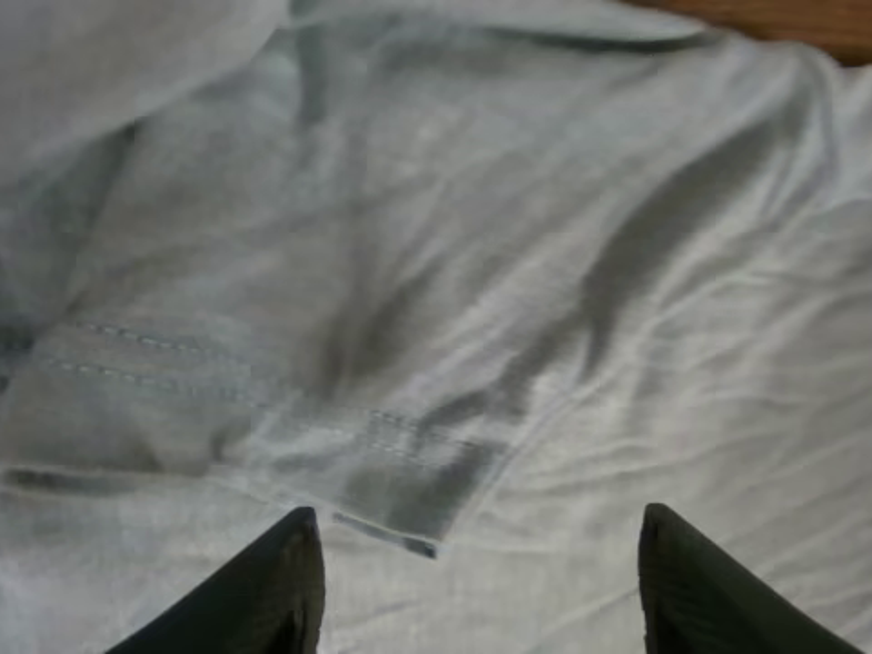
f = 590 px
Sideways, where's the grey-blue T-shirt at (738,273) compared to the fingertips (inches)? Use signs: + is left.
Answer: -2.5
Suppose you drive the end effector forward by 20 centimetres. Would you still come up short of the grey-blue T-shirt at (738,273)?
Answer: Nope
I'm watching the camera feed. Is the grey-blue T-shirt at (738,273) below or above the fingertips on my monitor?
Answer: Above
